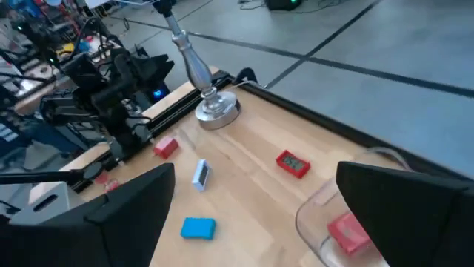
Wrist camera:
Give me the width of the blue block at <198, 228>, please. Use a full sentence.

A grasp on the blue block at <198, 228> requires a jaw opening of about 3 cm.

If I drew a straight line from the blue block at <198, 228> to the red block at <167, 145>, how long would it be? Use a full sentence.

The blue block at <198, 228> and the red block at <167, 145> sit about 27 cm from each other.

